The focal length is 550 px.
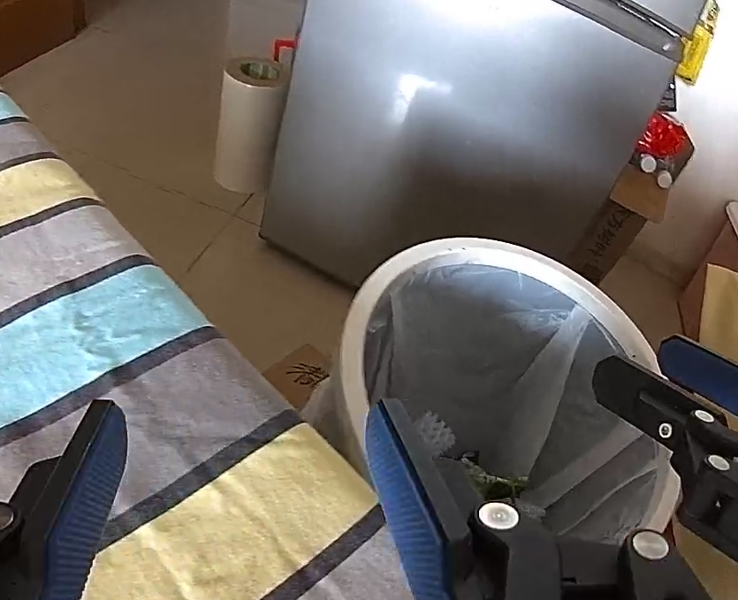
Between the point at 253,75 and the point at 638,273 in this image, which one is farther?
the point at 638,273

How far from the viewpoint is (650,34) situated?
21.33 inches

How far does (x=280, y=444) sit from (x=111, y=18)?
1.823 meters

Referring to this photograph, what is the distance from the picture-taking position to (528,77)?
0.616 m

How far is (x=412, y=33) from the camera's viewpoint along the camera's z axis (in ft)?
2.041

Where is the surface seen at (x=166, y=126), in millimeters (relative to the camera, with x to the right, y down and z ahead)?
(-461, -406, 1155)

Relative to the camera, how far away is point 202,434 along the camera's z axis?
7.48 inches

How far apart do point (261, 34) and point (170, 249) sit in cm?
111.1

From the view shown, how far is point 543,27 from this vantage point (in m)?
0.568

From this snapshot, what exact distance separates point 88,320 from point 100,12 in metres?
1.823

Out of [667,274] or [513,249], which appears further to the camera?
[667,274]

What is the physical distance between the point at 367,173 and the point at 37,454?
2.233 ft

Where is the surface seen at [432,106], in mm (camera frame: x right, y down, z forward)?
(91, -251, 683)

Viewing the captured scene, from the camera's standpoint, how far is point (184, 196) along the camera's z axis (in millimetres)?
1013

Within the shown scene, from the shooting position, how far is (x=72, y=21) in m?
1.299

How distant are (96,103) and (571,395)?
123.8cm

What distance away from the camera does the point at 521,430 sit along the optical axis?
1.459 ft

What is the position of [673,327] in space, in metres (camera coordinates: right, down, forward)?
(0.775, 0.077, 1.211)

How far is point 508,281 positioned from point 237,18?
1.750 m

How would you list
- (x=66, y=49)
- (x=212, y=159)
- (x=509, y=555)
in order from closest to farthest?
(x=509, y=555)
(x=212, y=159)
(x=66, y=49)

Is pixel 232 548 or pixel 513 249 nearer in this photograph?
pixel 232 548

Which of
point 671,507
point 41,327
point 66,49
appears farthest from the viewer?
point 66,49

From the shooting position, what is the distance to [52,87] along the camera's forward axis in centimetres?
115.1
